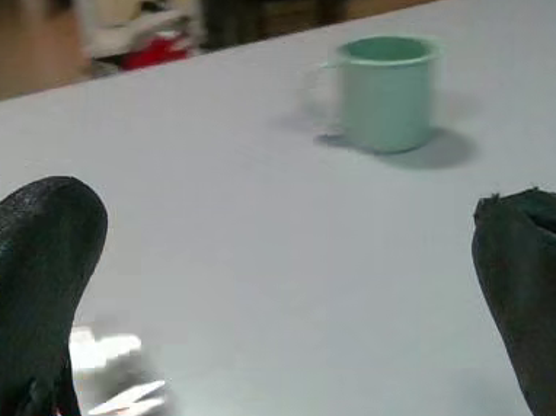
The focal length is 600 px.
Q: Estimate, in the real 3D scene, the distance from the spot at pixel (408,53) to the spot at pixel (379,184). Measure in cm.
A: Close to 12.9 cm.
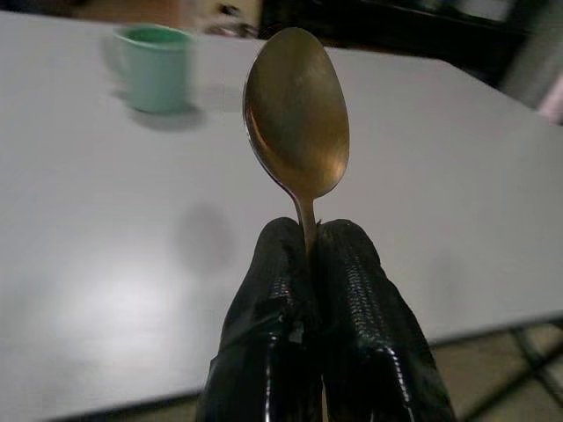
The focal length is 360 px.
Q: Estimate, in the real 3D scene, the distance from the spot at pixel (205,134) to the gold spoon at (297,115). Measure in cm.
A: Close to 29.2 cm.
